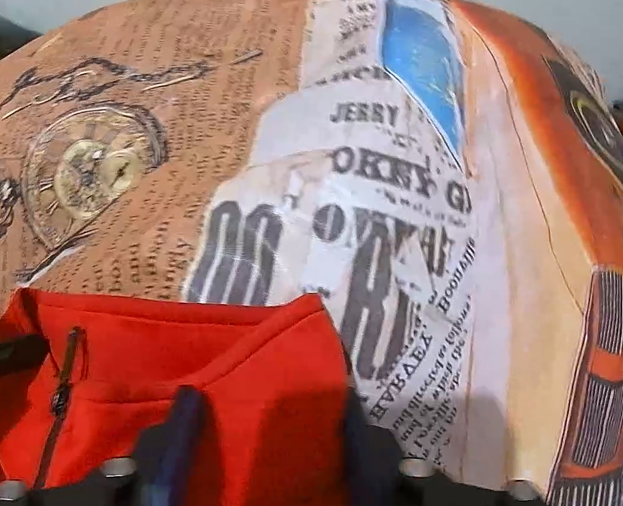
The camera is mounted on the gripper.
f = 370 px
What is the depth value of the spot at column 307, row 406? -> The spot at column 307, row 406 sits about 9.4 cm away.
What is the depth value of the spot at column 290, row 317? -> The spot at column 290, row 317 sits about 11.8 cm away.
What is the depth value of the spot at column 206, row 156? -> The spot at column 206, row 156 sits about 19.3 cm away.
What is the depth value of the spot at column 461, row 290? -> The spot at column 461, row 290 sits about 15.8 cm away.
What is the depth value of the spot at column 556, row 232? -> The spot at column 556, row 232 sits about 18.3 cm away.
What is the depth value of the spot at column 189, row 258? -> The spot at column 189, row 258 sits about 14.8 cm away.
